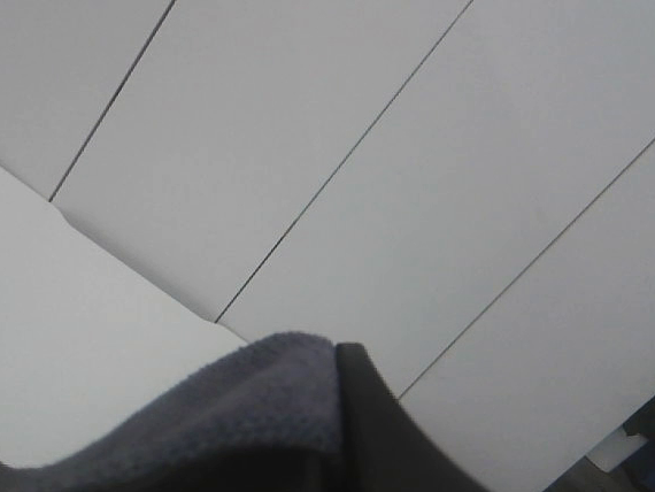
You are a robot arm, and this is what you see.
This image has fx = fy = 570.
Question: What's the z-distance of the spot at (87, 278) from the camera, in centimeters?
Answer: About 60.0 cm.

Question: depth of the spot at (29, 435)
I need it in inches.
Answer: About 26.7 in.

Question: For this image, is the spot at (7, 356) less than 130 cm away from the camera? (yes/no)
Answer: Yes.

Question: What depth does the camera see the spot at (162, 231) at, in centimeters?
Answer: About 59.4 cm.

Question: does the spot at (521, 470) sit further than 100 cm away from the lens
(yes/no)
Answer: No.

